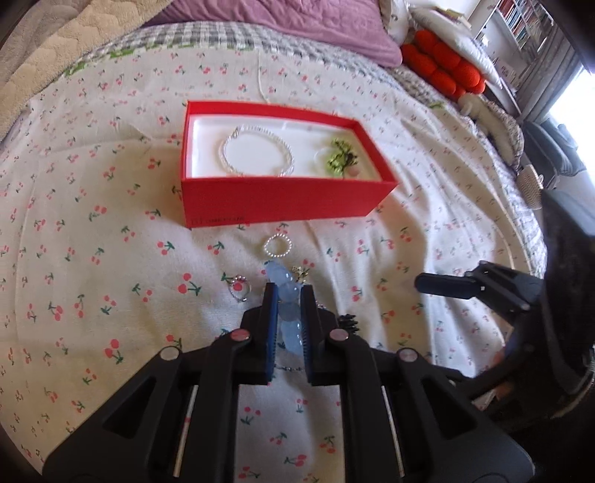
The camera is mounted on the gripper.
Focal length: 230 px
Can you tell how far the spot at pixel column 164, row 252 is from the camera? Round it. Write numbers in words.
six inches

ok so the spot at pixel column 441, row 385 and the spot at pixel column 192, row 318, which one is further away from the camera in this shot
the spot at pixel column 192, row 318

How far from the camera would you say the spot at pixel column 440, row 257 is? Round it. Write numbers in words.
nine inches

Need depth of the spot at pixel column 160, row 268 from the camera. Round it. Write numbers in words.
six inches

